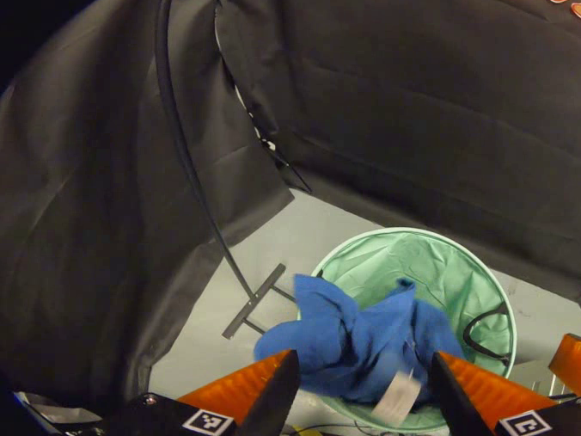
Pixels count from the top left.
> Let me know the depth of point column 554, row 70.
approx. 27.4 cm
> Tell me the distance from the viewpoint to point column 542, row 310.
approx. 55.7 cm
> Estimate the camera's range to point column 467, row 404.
approx. 7.3 cm
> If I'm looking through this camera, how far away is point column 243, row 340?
approx. 60.9 cm
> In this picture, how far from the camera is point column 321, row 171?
approx. 84.5 cm
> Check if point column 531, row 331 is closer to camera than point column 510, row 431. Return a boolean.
false
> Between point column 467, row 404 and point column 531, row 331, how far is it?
approx. 82.3 cm
